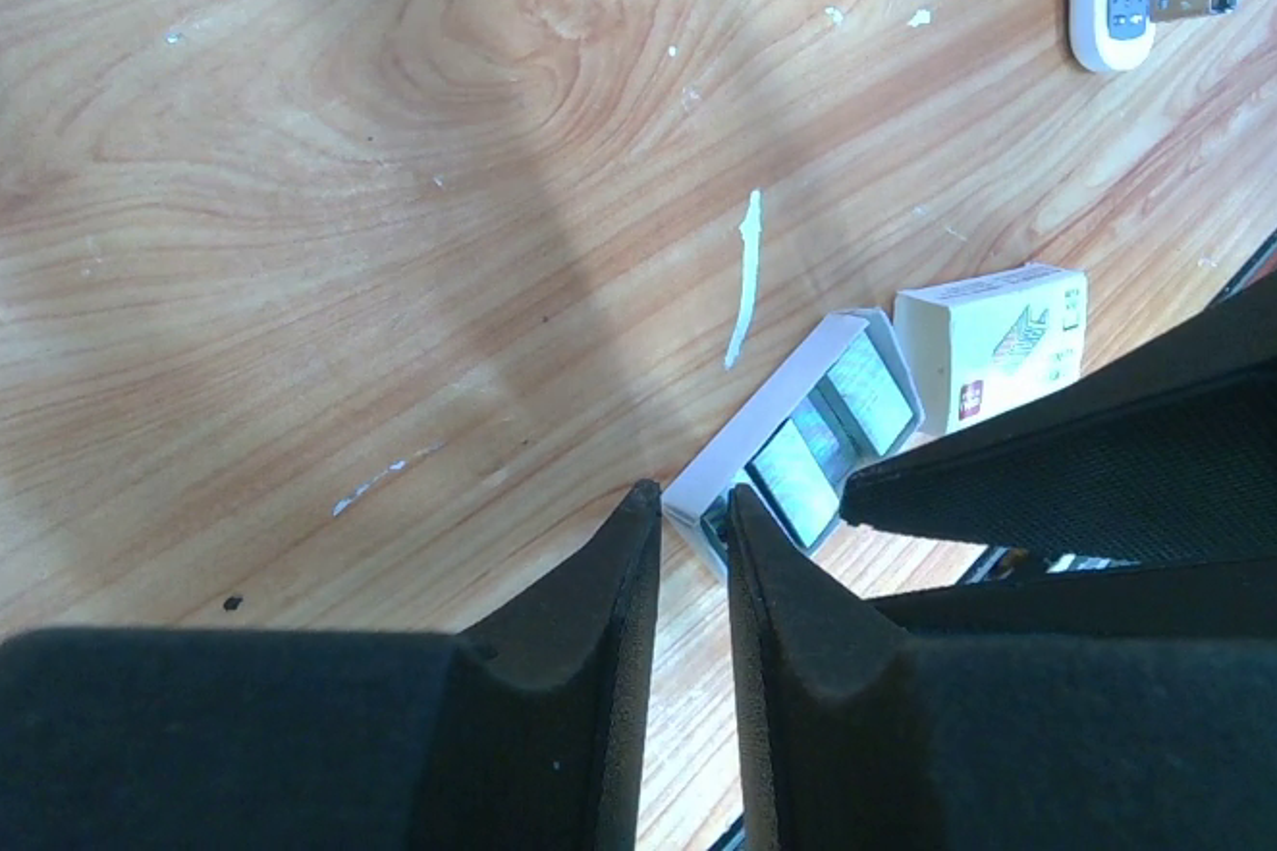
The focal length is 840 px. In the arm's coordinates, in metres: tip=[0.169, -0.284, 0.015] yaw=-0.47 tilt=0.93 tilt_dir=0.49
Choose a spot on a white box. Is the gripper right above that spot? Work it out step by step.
White box: at (994, 329)
Going straight down, the gripper lands at: (680, 496)
Offset right in the image ≈ 0.079 m
Offset up in the image ≈ 0.029 m
Image right, in the arm's axes = (cos(yaw), sin(yaw)) = (cos(-0.47), sin(-0.47)) = (0.892, -0.453)
Image up, in the arm's axes = (-sin(yaw), cos(yaw)) = (0.453, 0.892)
Move = offset right × image right + offset up × image up = 0.079 × (0.892, -0.453) + 0.029 × (0.453, 0.892) = (0.084, -0.010) m
Target = tip + move = (0.169, -0.284) + (0.084, -0.010) = (0.253, -0.294) m
Length of the move = √(0.084² + (-0.010)²) = 0.085 m
Lined up (within 0.02 m)? 0.085 ≥ 0.02, so no
